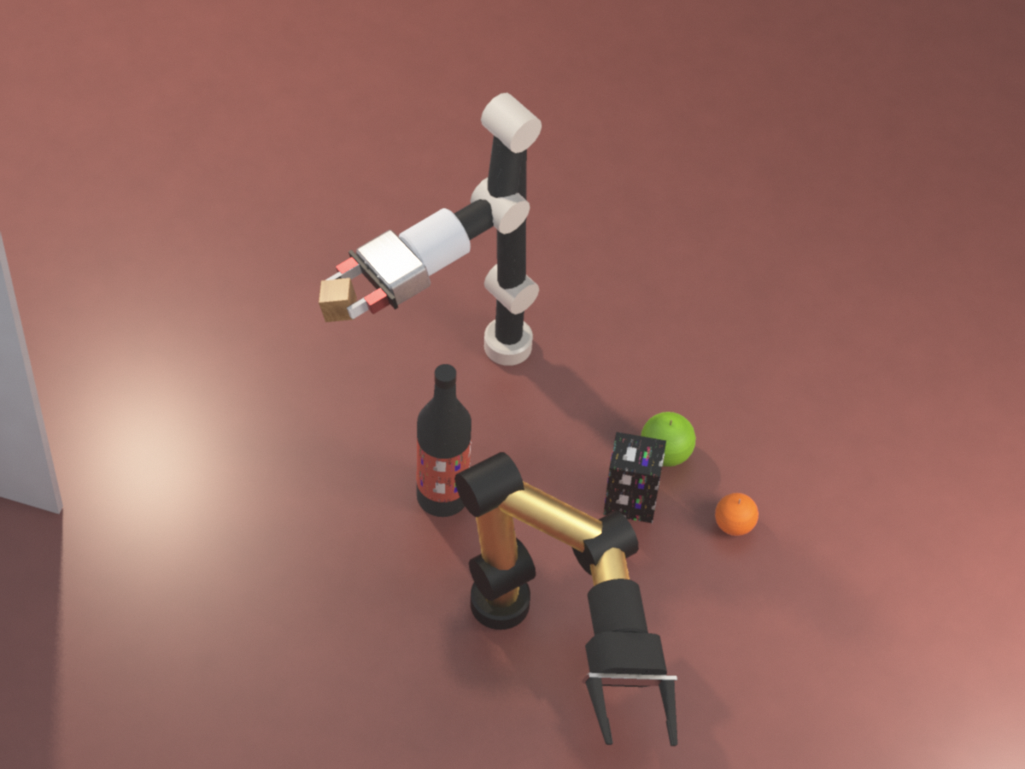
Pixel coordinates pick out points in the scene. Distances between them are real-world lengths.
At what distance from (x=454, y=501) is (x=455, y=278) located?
1.448 ft

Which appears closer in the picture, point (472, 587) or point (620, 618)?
point (620, 618)

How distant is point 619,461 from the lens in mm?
3149

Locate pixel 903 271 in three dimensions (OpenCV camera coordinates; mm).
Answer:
(619, -179, 3534)

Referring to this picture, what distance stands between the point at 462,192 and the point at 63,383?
71.4 centimetres

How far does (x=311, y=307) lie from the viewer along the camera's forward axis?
3.45 metres

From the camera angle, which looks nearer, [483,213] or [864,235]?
[483,213]

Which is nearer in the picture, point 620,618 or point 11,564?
point 620,618

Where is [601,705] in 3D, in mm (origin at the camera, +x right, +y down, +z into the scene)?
(115, 414, 2877)

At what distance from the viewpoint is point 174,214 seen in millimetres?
3546

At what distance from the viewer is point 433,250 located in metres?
2.99

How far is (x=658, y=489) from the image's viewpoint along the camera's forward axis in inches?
124.51

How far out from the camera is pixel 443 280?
3487 mm

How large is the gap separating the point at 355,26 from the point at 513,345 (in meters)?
0.75

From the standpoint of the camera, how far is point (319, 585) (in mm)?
3153

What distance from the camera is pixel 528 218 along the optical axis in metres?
3.57

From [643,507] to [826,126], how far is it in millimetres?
858
